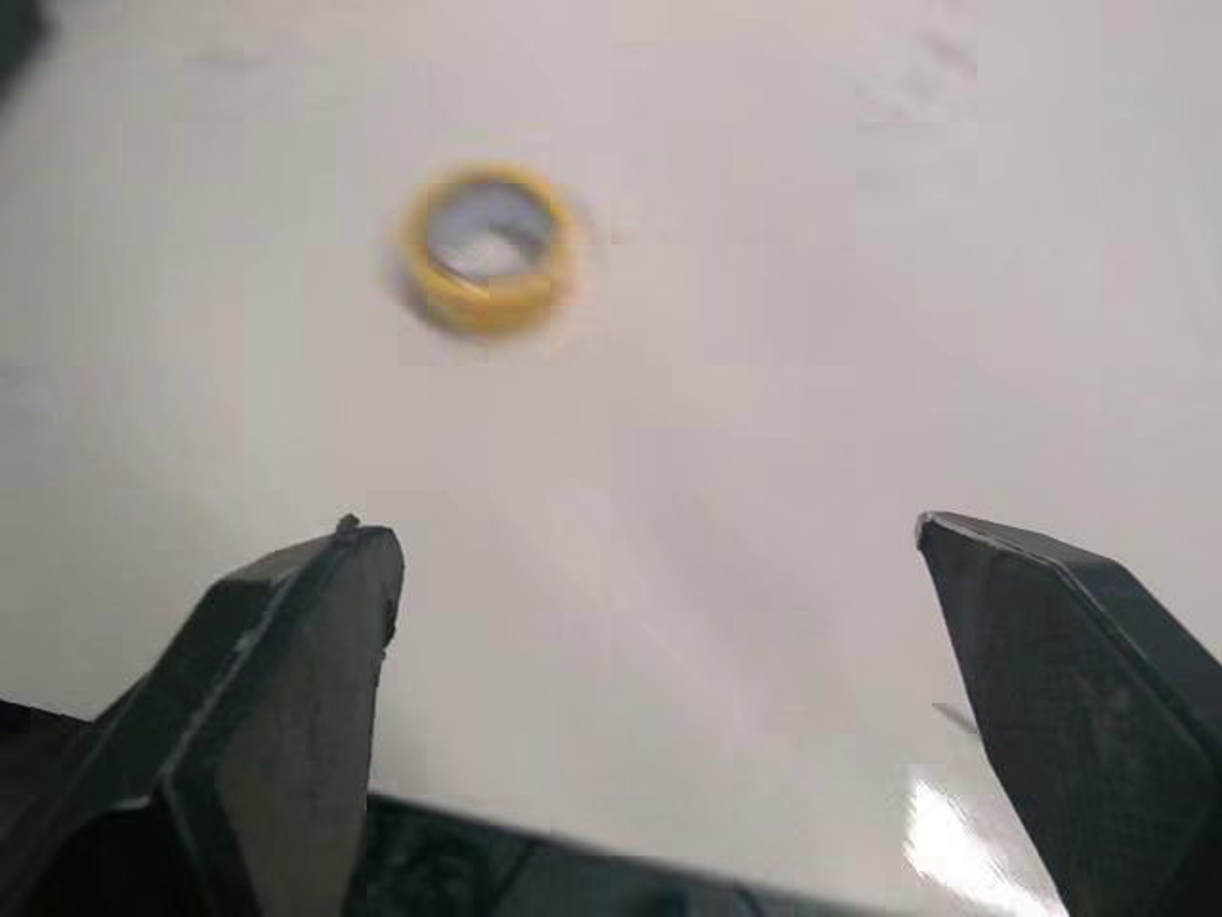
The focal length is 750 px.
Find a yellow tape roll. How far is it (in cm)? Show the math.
Pixel: (485, 243)
Endpoints: (401, 249), (569, 249)
Apparent size = 569 - 401 = 168 px
True size ≈ 4.5 cm
Depth = focal length * true size / apparent size = 750 * 4.5 / 168 = 20.1 cm
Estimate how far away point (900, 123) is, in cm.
24.8
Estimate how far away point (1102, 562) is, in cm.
7.2
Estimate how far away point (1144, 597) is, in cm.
6.8
